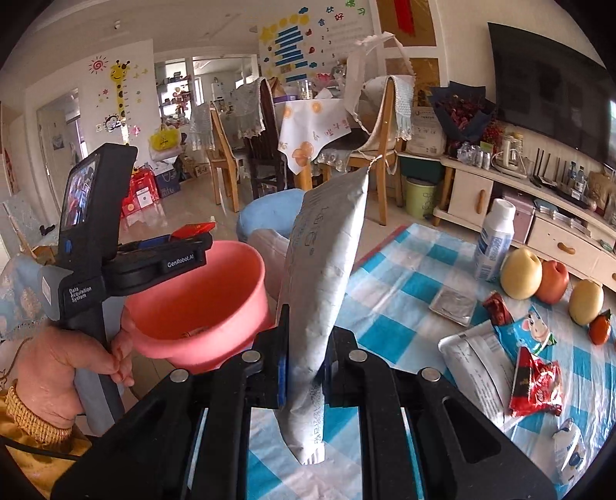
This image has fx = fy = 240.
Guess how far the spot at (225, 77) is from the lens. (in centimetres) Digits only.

400.7

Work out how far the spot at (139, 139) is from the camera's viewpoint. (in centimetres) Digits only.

227.2

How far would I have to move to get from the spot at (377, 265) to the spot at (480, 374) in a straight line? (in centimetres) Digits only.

23.9

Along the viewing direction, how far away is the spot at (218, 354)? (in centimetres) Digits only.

24.6

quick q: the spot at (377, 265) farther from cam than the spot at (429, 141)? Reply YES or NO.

NO

